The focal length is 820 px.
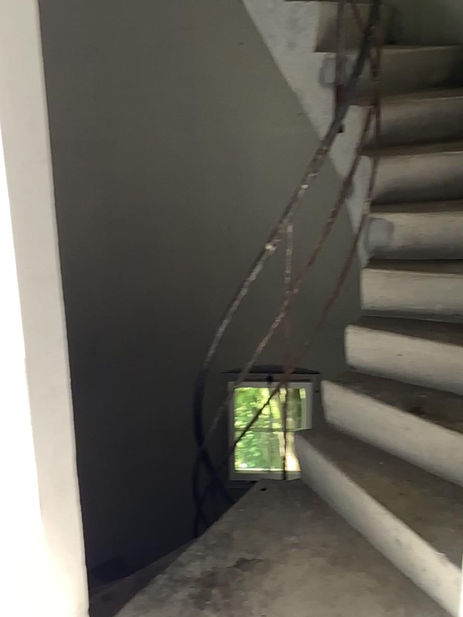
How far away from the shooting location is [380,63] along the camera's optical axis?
11.7ft

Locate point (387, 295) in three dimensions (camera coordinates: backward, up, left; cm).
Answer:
(-305, 5, -58)

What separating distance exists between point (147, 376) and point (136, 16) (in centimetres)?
191

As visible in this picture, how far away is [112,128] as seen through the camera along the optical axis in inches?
162

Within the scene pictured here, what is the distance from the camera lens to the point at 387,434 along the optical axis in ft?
9.25

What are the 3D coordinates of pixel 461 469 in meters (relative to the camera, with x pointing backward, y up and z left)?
(-2.64, -0.51, -0.73)

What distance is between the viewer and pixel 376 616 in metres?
2.35

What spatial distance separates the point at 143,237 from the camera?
4368 millimetres

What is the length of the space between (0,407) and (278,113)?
2.91 m

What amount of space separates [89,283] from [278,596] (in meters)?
2.26

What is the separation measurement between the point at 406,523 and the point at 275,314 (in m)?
2.32

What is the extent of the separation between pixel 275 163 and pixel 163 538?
90.0 inches

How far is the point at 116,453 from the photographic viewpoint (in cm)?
460

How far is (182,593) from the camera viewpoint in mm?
2436

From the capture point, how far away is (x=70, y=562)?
81.6 inches

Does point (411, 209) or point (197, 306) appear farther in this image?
point (197, 306)

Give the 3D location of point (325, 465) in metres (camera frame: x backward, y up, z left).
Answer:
(-2.94, -0.56, -0.33)

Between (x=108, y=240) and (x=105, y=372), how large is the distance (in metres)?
0.71

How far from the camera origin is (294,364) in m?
4.70
